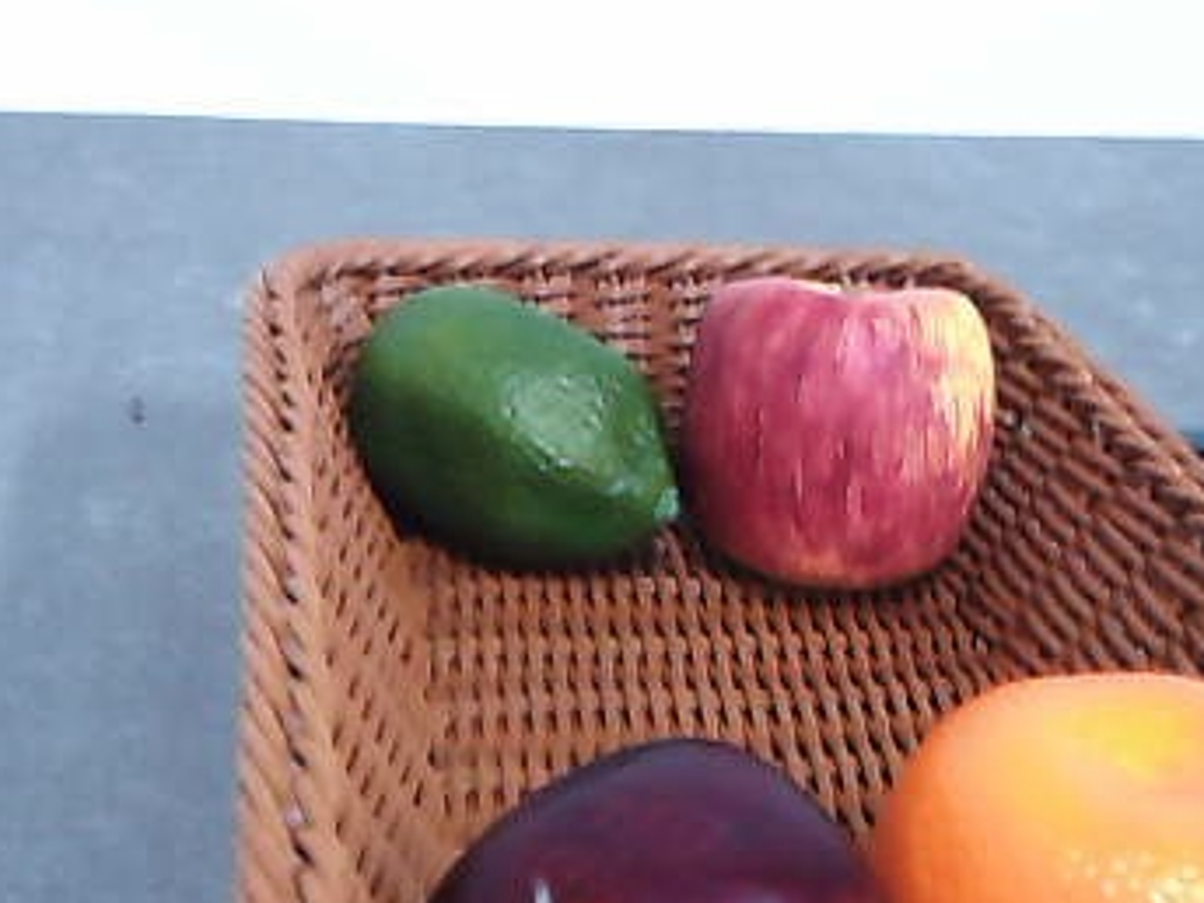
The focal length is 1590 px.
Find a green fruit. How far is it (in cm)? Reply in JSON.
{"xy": [505, 425], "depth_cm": 34.8}
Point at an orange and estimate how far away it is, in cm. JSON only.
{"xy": [1142, 880], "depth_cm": 21.7}
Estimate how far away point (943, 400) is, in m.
0.343
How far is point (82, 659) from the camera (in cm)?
35.4
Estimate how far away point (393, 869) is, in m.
0.252
